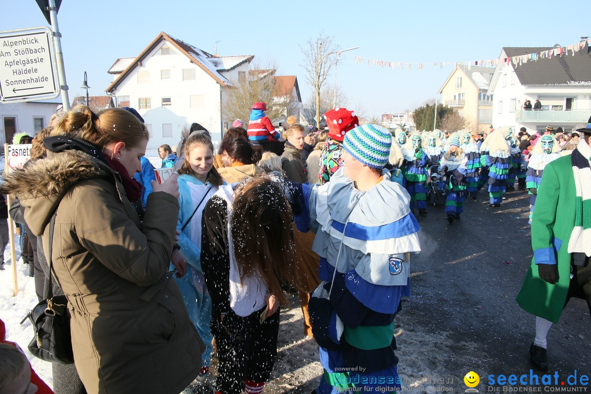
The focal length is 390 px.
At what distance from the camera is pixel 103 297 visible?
1612 millimetres

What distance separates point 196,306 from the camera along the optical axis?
320 centimetres

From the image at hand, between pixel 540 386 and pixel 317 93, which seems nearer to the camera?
pixel 540 386

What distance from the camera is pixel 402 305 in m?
4.71

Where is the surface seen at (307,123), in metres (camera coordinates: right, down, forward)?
(1.07, -6.72, 35.41)

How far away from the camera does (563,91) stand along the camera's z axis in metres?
36.6

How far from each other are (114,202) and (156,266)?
0.32 m

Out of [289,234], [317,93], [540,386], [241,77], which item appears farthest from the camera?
[241,77]

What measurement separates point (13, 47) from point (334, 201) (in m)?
3.32

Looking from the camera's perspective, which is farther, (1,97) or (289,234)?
(1,97)

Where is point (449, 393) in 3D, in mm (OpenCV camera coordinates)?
(1195, 1522, 3008)

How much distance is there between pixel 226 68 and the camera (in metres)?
40.8

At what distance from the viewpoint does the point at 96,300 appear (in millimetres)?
1610

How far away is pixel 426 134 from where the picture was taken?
13047 mm

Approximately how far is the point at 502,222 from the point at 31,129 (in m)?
35.7

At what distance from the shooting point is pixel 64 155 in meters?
1.58

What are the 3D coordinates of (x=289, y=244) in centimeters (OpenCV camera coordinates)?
(-4, 29, 233)

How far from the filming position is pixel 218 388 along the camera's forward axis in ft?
8.18

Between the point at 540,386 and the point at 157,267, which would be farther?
the point at 540,386

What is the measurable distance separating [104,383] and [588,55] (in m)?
44.5

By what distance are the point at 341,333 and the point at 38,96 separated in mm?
3496

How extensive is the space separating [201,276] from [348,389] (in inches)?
54.0

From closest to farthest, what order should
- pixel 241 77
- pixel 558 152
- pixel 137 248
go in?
pixel 137 248 < pixel 558 152 < pixel 241 77
